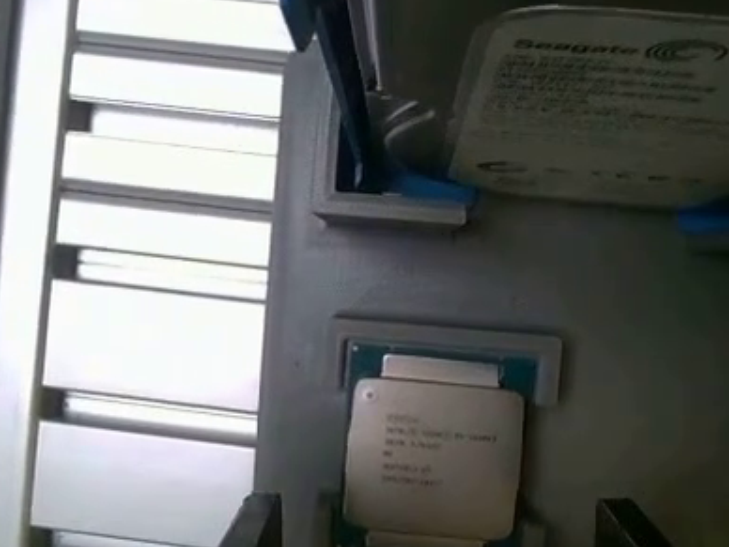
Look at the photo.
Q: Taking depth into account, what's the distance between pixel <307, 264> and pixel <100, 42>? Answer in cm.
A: About 8.5 cm
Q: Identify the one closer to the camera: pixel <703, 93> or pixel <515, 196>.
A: Pixel <703, 93>
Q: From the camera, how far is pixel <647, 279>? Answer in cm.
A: About 18.8 cm
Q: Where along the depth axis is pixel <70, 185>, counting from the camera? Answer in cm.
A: About 20.7 cm
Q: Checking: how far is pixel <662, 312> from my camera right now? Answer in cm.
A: About 18.8 cm
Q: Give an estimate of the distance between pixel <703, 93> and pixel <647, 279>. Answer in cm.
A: About 10.5 cm
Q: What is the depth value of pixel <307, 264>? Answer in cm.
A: About 19.4 cm
